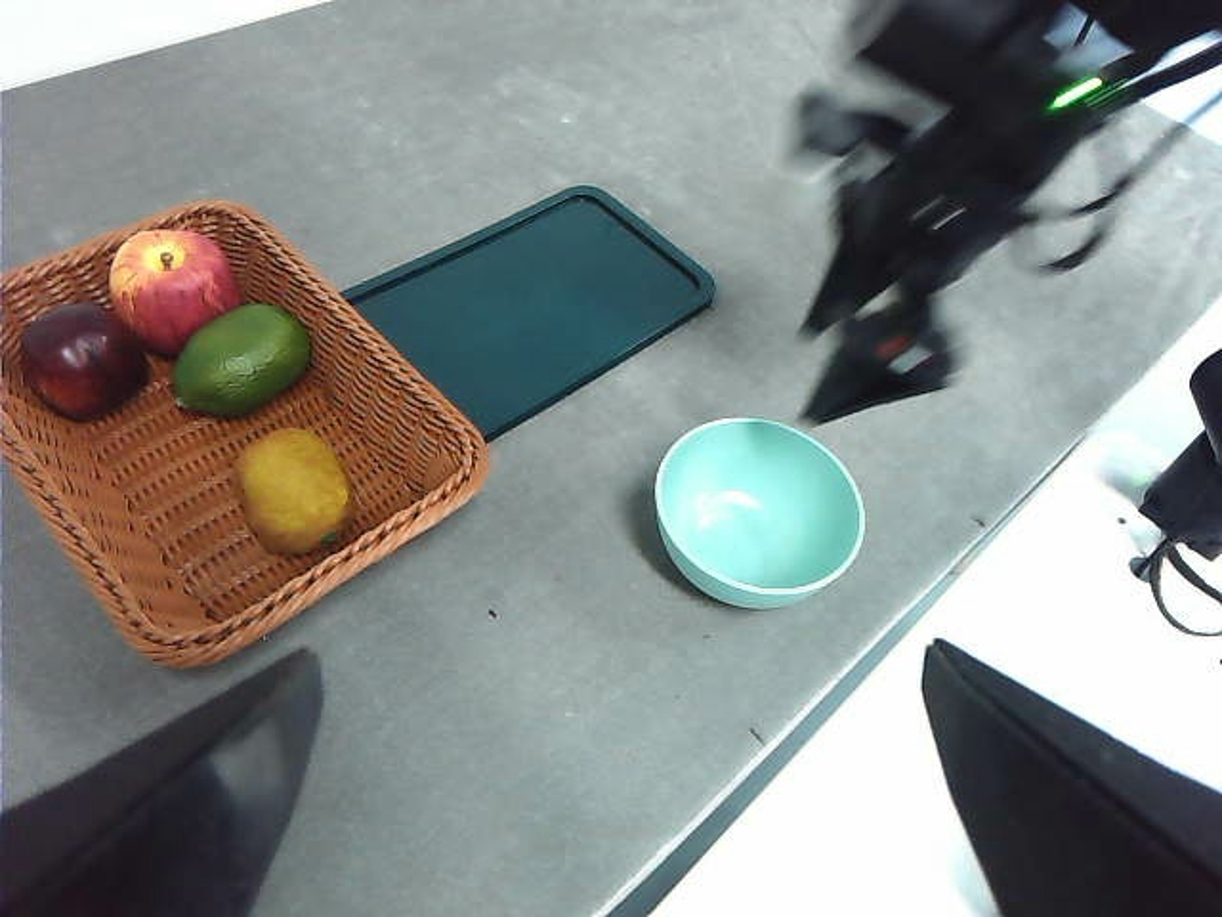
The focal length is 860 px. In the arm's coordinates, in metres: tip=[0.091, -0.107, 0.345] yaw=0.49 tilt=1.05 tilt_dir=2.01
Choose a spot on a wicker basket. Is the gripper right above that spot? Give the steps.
Wicker basket: at (134, 554)
Going straight down, the gripper lands: below the picture
Gap right in the picture ≈ -0.235 m
Gap up in the picture ≈ 0.200 m
Picture right, in the arm's axes = (cos(yaw), sin(yaw)) = (cos(0.49), sin(0.49)) = (0.882, 0.471)
Picture up, in the arm's axes = (-sin(yaw), cos(yaw)) = (-0.471, 0.882)
Move = gap right × picture right + gap up × picture up = -0.235 × (0.882, 0.471) + 0.200 × (-0.471, 0.882) = (-0.301, 0.066) m
Goal = tip + move = (0.091, -0.107) + (-0.301, 0.066) = (-0.210, -0.041) m
Distance to move = √((-0.301)² + 0.066²) = 0.308 m
Lined up (within 0.02 m)? 0.308 ≥ 0.02, so no
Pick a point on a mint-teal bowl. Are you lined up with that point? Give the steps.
Mint-teal bowl: at (736, 570)
Going straight down, the gripper lands: below the picture
Gap right in the picture ≈ 0.093 m
Gap up in the picture ≈ 0.228 m
Picture right, in the arm's axes = (cos(yaw), sin(yaw)) = (cos(0.49), sin(0.49)) = (0.882, 0.471)
Picture up, in the arm's axes = (-sin(yaw), cos(yaw)) = (-0.471, 0.882)
Move = gap right × picture right + gap up × picture up = 0.093 × (0.882, 0.471) + 0.228 × (-0.471, 0.882) = (-0.025, 0.245) m
Goal = tip + move = (0.091, -0.107) + (-0.025, 0.245) = (0.066, 0.138) m
Distance to move = √((-0.025)² + 0.245²) = 0.246 m
Lined up (within 0.02 m)? 0.246 ≥ 0.02, so no
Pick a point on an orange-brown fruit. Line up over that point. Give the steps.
Orange-brown fruit: at (296, 490)
Going straight down, the gripper lands: below the picture
Gap right in the picture ≈ -0.153 m
Gap up in the picture ≈ 0.225 m
Picture right, in the arm's axes = (cos(yaw), sin(yaw)) = (cos(0.49), sin(0.49)) = (0.882, 0.471)
Picture up, in the arm's axes = (-sin(yaw), cos(yaw)) = (-0.471, 0.882)
Move = gap right × picture right + gap up × picture up = -0.153 × (0.882, 0.471) + 0.225 × (-0.471, 0.882) = (-0.241, 0.126) m
Goal = tip + move = (0.091, -0.107) + (-0.241, 0.126) = (-0.150, 0.019) m
Distance to move = √((-0.241)² + 0.126²) = 0.272 m
Already lined up (within 0.02 m)? 0.272 ≥ 0.02, so no
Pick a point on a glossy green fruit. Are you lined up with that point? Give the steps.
Glossy green fruit: at (241, 356)
Going straight down, the gripper lands: below the picture
Gap right in the picture ≈ -0.201 m
Gap up in the picture ≈ 0.314 m
Picture right, in the arm's axes = (cos(yaw), sin(yaw)) = (cos(0.49), sin(0.49)) = (0.882, 0.471)
Picture up, in the arm's axes = (-sin(yaw), cos(yaw)) = (-0.471, 0.882)
Move = gap right × picture right + gap up × picture up = -0.201 × (0.882, 0.471) + 0.314 × (-0.471, 0.882) = (-0.325, 0.182) m
Goal = tip + move = (0.091, -0.107) + (-0.325, 0.182) = (-0.234, 0.075) m
Distance to move = √((-0.325)² + 0.182²) = 0.372 m
Lined up (within 0.02 m)? 0.372 ≥ 0.02, so no
